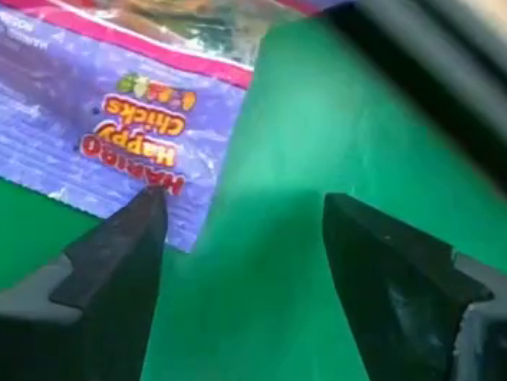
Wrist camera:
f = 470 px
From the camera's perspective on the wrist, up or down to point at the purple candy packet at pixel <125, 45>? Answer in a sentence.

For the fingers to point right at the purple candy packet at pixel <125, 45>, the wrist-cam view says move up.

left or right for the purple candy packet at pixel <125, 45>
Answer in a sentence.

Compared with the jaws, the purple candy packet at pixel <125, 45> is off to the left.

